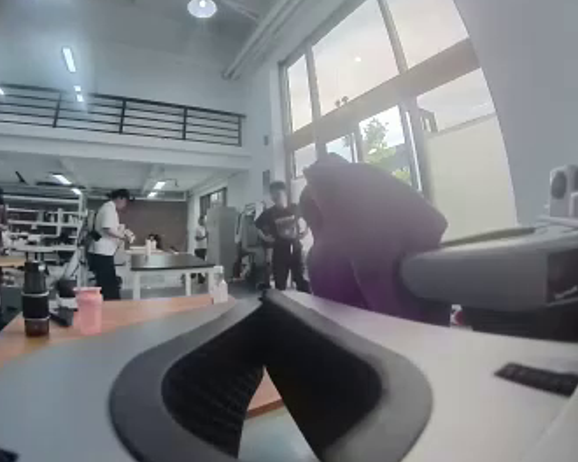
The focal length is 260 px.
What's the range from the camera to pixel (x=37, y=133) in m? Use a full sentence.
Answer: In camera coordinates, pixel (x=37, y=133) has a depth of 3.08 metres.
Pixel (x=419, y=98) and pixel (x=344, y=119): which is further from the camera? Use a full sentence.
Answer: When pixel (x=419, y=98) and pixel (x=344, y=119) are compared by camera distance, the farther is pixel (x=344, y=119).
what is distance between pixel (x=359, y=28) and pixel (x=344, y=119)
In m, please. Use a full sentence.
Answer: The direct distance between pixel (x=359, y=28) and pixel (x=344, y=119) works out to 1.41 metres.
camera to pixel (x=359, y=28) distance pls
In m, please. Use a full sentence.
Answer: Pixel (x=359, y=28) has a depth from the camera of 3.09 metres.
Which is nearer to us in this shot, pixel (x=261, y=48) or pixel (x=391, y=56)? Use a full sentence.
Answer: Of pixel (x=261, y=48) and pixel (x=391, y=56), the one in front from the camera's view is pixel (x=391, y=56).
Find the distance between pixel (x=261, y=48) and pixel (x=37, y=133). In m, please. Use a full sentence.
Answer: The segment joining pixel (x=261, y=48) and pixel (x=37, y=133) has a length of 4.48 metres.
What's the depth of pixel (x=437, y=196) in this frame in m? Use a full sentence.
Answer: In this image, the depth of pixel (x=437, y=196) is roughly 2.78 metres.
